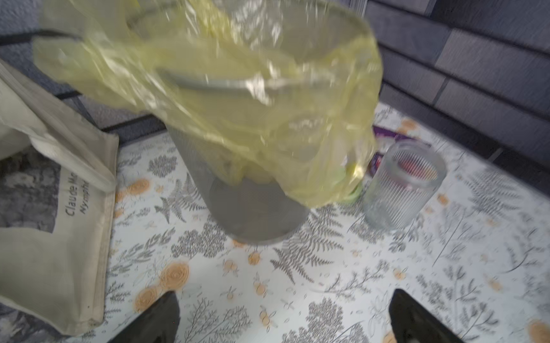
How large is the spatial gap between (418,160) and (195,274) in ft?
1.183

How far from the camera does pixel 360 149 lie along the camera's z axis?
0.745 ft

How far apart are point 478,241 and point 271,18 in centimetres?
46.5

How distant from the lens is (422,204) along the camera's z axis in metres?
0.299

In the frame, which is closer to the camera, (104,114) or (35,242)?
(35,242)

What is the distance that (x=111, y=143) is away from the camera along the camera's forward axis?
18.53 inches

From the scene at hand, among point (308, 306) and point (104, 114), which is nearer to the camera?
point (308, 306)

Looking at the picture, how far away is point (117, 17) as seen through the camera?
0.183m

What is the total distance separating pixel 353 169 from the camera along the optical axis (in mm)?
236

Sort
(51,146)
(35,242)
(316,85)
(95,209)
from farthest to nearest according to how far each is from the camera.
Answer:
(95,209), (35,242), (51,146), (316,85)

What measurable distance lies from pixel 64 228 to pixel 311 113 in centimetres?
34.6

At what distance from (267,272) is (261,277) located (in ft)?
0.040

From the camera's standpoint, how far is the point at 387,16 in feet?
2.009

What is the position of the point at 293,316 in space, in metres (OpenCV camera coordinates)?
(0.025, 0.183, 0.284)

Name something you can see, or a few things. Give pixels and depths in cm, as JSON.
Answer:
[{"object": "ribbed jar", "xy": [402, 186], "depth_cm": 28.2}]

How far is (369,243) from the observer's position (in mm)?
350

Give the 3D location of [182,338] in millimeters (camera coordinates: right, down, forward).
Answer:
(-115, 197, 269)

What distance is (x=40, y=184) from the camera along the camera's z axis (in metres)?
0.306
